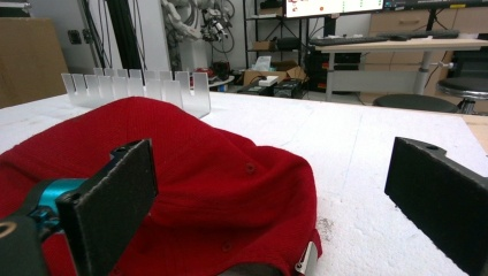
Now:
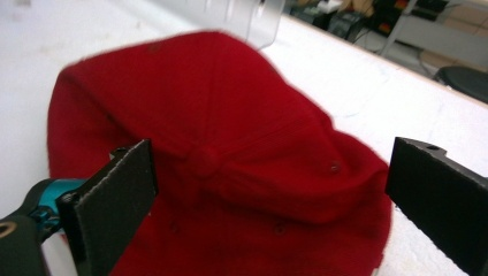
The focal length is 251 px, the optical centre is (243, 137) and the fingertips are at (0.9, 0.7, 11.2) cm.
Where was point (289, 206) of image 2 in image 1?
[219, 210]
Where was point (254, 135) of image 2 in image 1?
[173, 158]
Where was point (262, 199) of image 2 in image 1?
[194, 211]
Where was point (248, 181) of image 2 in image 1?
[175, 197]
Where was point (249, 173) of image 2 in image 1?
[175, 190]
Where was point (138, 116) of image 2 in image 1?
[70, 173]
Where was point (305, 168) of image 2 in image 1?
[225, 173]
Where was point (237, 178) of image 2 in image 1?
[165, 197]
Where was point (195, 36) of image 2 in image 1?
[113, 103]
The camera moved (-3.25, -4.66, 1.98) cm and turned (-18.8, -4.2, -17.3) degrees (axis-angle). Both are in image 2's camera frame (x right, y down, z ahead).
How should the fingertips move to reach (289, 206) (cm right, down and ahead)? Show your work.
Match in image 1: (219, 210)
Lens distortion: small
Without the rotation = (219, 210) rotated by (18.8, 4.2, 17.3) degrees = (230, 119)
Disparity in y = 119 - 206 = -87 px
Pixels from centre = 119 - 137 = -18 px
Depth = (focal length * move down - pixels from centre * move ahead) / disparity = (251 * (-4.66) - (-18) * 1.98) / (-87) = (-1169.66 - (-35.64)) / (-87) = -1134.02 / (-87) = 13.0 cm
Right of the camera = (x - centre x) * depth / focal length = (289 - 243) * 13.0 / 251 = 2.4 cm
Down from the camera = (y - centre y) * depth / focal length = (206 - 137) * 13.0 / 251 = 3.6 cm
From the fingertips = (right, down, depth) - fingertips = (2.4, 3.6, 13.0) - (0.9, 0.7, 11.2) = (1.5, 2.9, 1.8) cm
Would the fingertips close on that exact spot? no
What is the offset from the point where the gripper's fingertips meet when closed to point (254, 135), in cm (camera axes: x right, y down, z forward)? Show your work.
Match in image 1: (173, 158)
Lens distortion: small
Without the rotation = (173, 158) rotated by (18.8, 4.2, 17.3) degrees = (199, 56)
Disparity in y = 56 - 135 = -79 px
Pixels from centre = 56 - 137 = -81 px
Depth = (focal length * move down - pixels from centre * move ahead) / disparity = (251 * (-4.66) - (-81) * 1.98) / (-79) = (-1169.66 - (-160.38)) / (-79) = -1009.28 / (-79) = 12.8 cm
Right of the camera = (x - centre x) * depth / focal length = (254 - 243) * 12.8 / 251 = 0.6 cm
Down from the camera = (y - centre y) * depth / focal length = (135 - 137) * 12.8 / 251 = -0.1 cm
From the fingertips = (right, down, depth) - fingertips = (0.6, -0.1, 12.8) - (0.9, 0.7, 11.2) = (-0.3, -0.8, 1.6) cm
Would the fingertips close on that exact spot? no
